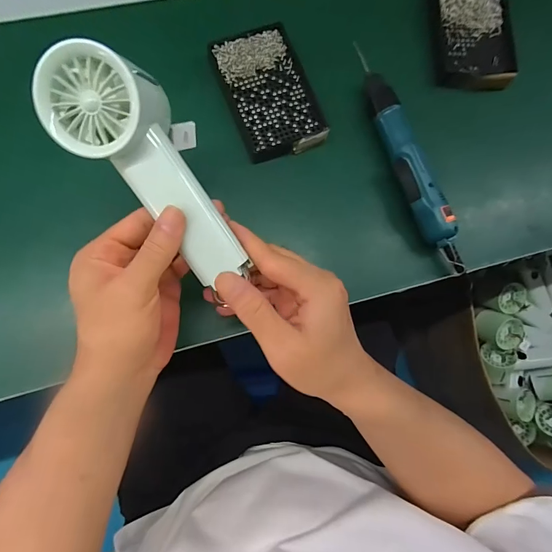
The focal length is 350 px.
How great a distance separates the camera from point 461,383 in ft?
2.593

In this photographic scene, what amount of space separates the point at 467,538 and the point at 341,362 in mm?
170

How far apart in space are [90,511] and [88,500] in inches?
0.55

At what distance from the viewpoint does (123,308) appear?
222mm

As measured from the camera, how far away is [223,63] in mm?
384

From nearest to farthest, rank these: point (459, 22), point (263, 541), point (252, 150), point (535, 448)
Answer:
point (263, 541) → point (252, 150) → point (459, 22) → point (535, 448)

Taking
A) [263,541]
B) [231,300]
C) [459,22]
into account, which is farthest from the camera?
[459,22]

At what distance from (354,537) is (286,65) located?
0.459m

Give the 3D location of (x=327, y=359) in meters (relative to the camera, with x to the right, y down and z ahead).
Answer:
(0.035, 0.057, 0.240)

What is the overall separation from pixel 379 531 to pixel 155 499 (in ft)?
0.959

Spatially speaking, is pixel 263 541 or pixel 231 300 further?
pixel 263 541

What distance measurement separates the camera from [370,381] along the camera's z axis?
27.2cm

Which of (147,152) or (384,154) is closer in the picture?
(147,152)

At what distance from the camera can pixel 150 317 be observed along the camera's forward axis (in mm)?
230

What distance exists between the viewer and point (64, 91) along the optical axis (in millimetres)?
217

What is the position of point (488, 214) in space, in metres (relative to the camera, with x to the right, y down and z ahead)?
(0.249, -0.072, 0.416)

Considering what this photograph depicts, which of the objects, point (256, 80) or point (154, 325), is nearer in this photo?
point (154, 325)

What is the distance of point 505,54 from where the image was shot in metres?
0.421

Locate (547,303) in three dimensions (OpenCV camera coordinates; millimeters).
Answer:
(601, 61, 786)

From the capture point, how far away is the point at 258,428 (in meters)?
0.492

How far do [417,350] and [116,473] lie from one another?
825 millimetres

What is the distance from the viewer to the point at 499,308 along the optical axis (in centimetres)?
70.6

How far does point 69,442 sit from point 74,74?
0.779 feet
